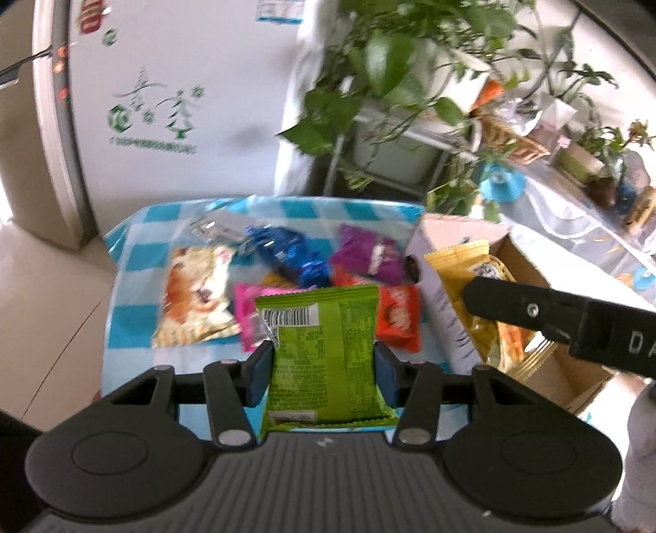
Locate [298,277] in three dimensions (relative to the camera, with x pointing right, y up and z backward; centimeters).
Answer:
(-2.6, -0.2, -30.6)

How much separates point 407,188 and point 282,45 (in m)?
0.484

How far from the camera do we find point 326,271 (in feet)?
1.121

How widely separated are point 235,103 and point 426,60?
0.278 meters

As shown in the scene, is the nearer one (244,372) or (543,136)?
(244,372)

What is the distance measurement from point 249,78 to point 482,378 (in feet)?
1.456

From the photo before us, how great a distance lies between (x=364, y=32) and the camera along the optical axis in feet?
1.386

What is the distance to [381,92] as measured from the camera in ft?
1.022

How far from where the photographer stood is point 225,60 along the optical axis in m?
0.341

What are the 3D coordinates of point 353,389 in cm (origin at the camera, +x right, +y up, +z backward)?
(1.3, -5.3, -13.5)

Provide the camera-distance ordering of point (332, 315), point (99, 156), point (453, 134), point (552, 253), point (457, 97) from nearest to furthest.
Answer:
point (332, 315)
point (457, 97)
point (453, 134)
point (99, 156)
point (552, 253)

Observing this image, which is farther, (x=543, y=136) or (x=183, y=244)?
(x=543, y=136)

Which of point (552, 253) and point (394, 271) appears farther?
point (552, 253)

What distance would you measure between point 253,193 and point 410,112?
0.944 ft

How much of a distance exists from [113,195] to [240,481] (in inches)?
28.93

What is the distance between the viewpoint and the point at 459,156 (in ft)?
1.325

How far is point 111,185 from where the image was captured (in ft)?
1.786

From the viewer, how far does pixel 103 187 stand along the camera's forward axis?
553mm

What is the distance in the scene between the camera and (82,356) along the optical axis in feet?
1.568

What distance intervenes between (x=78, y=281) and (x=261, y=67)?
26.33 inches

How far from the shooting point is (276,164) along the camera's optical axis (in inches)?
17.80

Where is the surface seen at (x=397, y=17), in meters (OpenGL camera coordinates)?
(0.101, 0.355, -0.299)

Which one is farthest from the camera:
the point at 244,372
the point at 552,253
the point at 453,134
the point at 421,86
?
the point at 552,253
